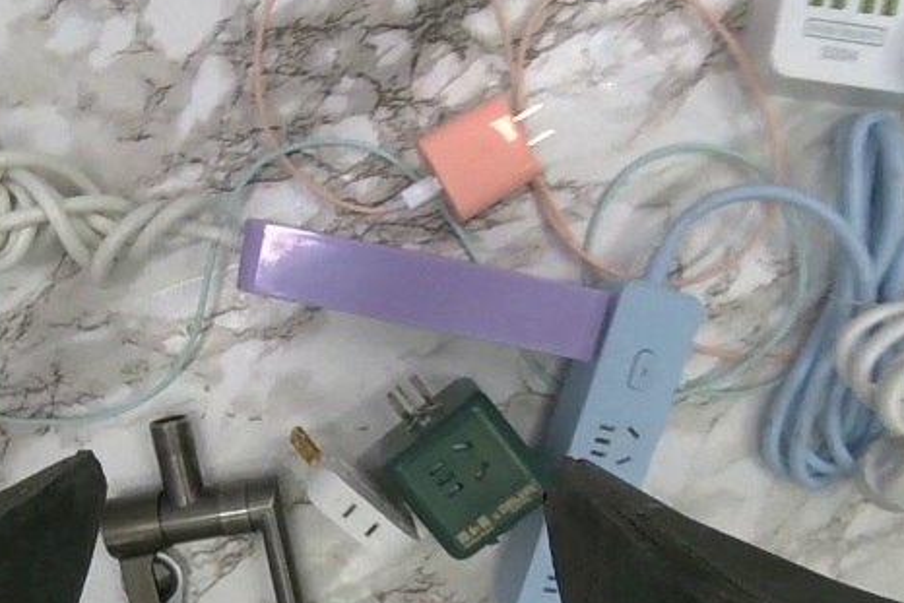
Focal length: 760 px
Question: Would a 10 centimetres advance of the TCP along its approach vector fall short of the purple strip at pixel (387, 284)? Answer yes or no.
Answer: yes

Question: How far do I shift left or right to line up with the light blue power strip at pixel (615, 400)?
Answer: right 12.2 centimetres

Question: Say whether the white adapter at pixel (835, 31) is left of the gripper. Answer yes or no.
Answer: no

Question: gap between jaw tips and the white plug at pixel (348, 499)?
Answer: 17.5 centimetres

Question: How far ahead of the fingertips is the white adapter at pixel (835, 31), measured along the gripper's pointing direction?
Answer: 24.1 centimetres

Question: Would the gripper still be short of the light blue power strip at pixel (615, 400) after advancing 8 centimetres in the direction it points? Answer yes or no.
Answer: yes

Question: How big is the sideways gap from the hand to the purple strip at pixel (387, 284), and which way?
Answer: right 1.8 centimetres

